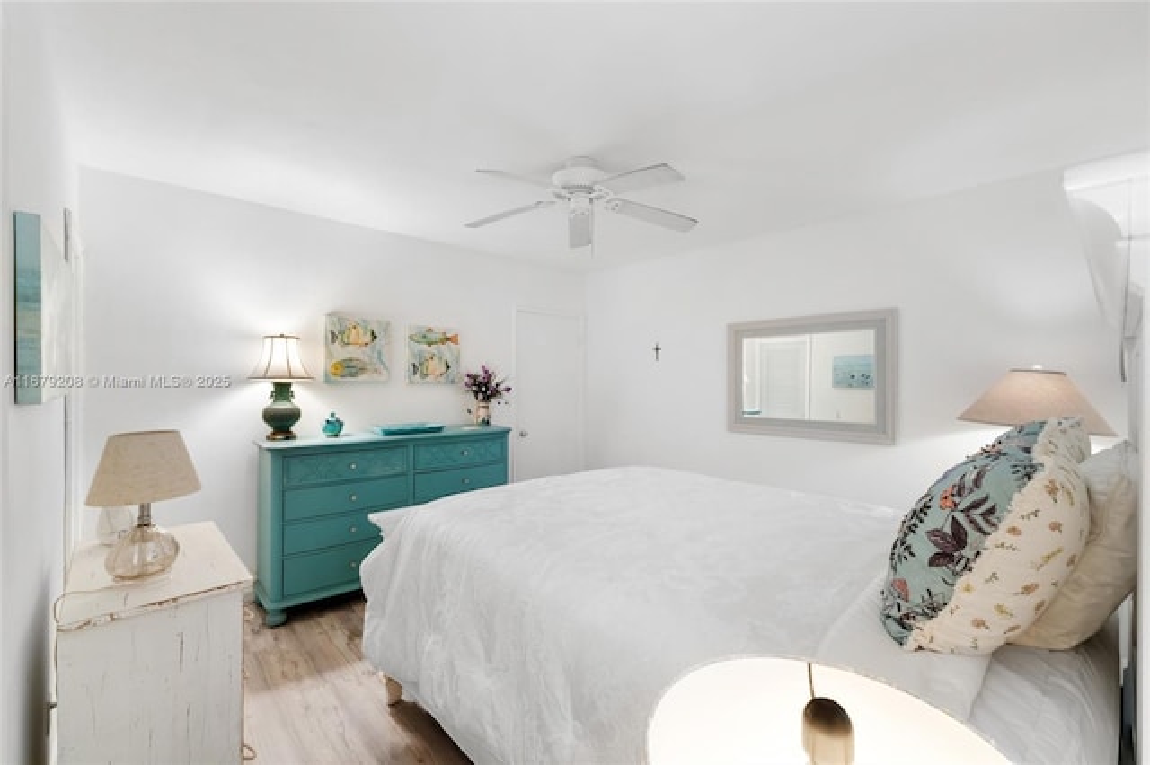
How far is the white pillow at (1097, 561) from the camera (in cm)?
88.9
